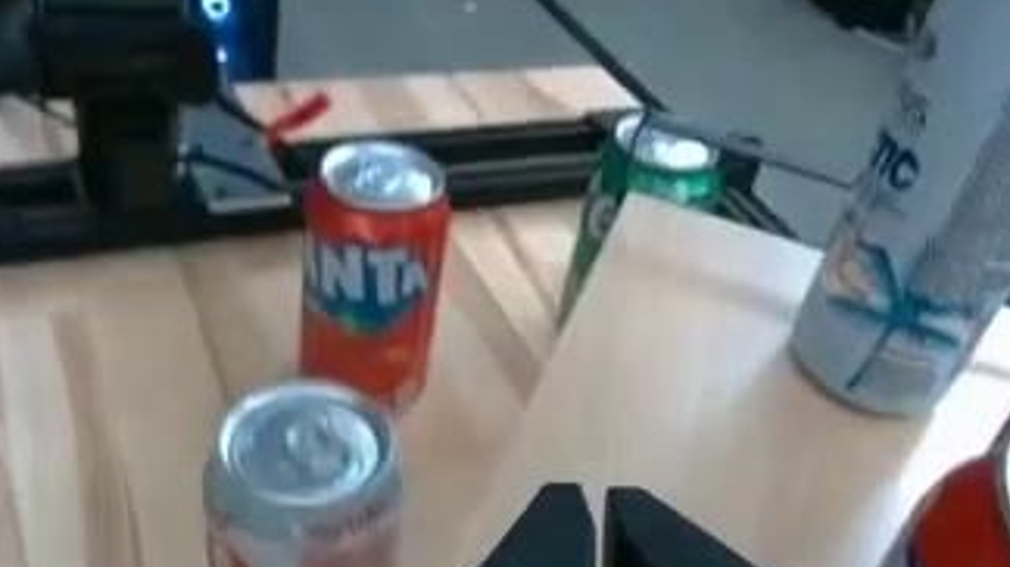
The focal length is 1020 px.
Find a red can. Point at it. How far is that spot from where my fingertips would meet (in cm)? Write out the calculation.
Where the fingertips would meet: pixel (619, 535), depth ≈ 10.9 cm
Red can: pixel (378, 207), depth ≈ 43.0 cm
Forward = object depth - fingertip depth = 43.0 - 10.9 = 32.1 cm
Right of the fingertips ≈ -7.1 cm
Down from the fingertips ≈ -8.5 cm
Total distance = √(forward² + right² + down²) = √(32.1² + (-7.1)² + (-8.5)²) = 34.0 cm
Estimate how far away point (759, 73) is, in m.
3.008
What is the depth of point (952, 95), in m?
0.272
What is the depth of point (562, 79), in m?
0.829
